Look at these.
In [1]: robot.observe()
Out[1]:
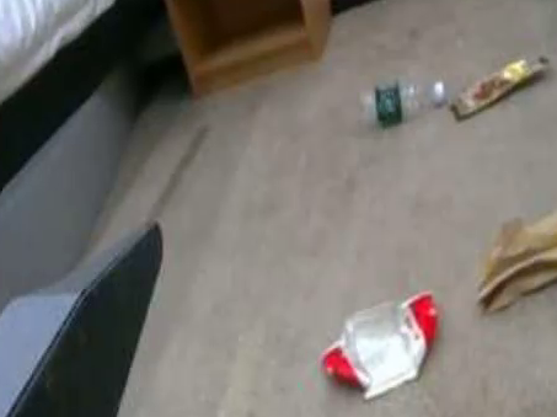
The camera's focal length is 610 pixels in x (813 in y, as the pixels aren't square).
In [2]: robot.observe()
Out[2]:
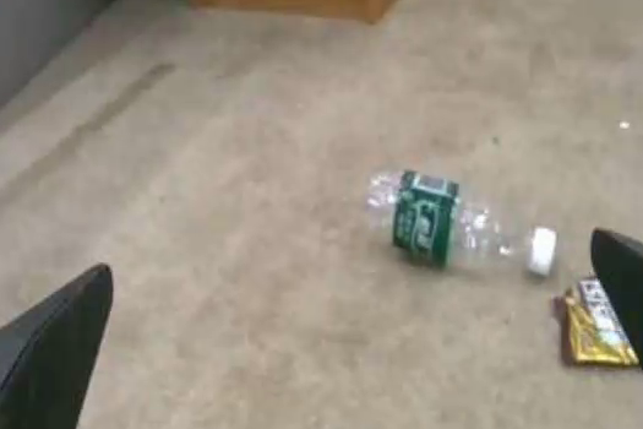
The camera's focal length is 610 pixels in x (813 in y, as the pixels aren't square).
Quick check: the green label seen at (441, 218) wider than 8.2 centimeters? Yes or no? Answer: No
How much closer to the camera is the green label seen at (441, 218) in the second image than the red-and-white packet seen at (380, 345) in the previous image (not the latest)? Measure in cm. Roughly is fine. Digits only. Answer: 21
